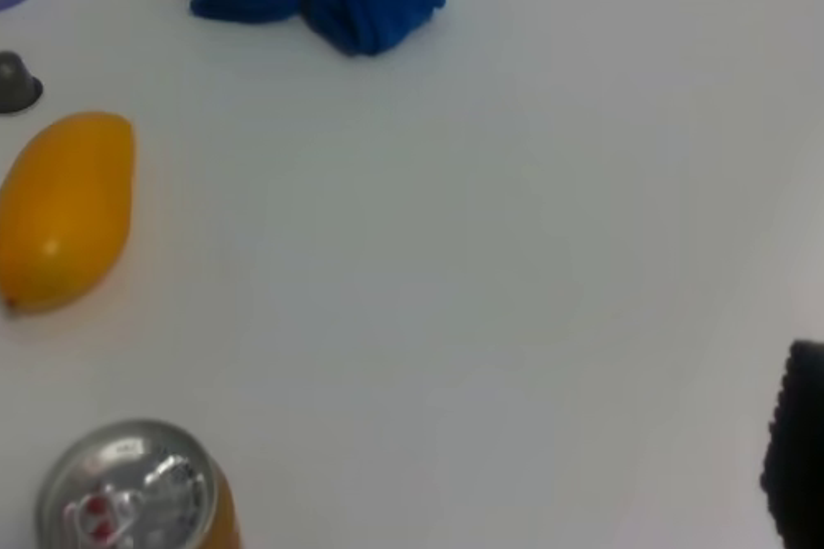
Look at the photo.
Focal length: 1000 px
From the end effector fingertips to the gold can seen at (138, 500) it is 0.231 m.
